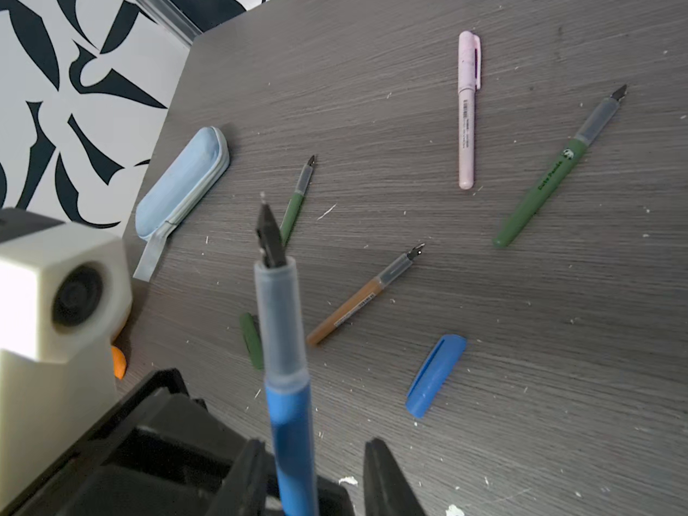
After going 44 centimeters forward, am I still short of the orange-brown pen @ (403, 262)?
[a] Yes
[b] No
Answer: b
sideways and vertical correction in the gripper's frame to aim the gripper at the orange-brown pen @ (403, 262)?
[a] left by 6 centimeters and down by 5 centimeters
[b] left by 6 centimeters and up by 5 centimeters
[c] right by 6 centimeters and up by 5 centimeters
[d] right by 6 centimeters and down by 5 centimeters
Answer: d
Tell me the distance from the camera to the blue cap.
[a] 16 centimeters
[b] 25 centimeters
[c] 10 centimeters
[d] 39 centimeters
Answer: b
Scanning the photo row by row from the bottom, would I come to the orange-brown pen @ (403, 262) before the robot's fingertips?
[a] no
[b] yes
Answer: a
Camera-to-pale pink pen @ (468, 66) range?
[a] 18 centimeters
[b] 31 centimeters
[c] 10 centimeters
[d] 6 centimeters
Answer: b
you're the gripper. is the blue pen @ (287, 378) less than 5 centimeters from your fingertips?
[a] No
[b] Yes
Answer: b
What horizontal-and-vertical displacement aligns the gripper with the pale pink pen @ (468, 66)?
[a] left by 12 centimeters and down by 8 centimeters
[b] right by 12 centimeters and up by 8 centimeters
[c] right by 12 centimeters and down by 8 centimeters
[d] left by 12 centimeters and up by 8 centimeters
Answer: b
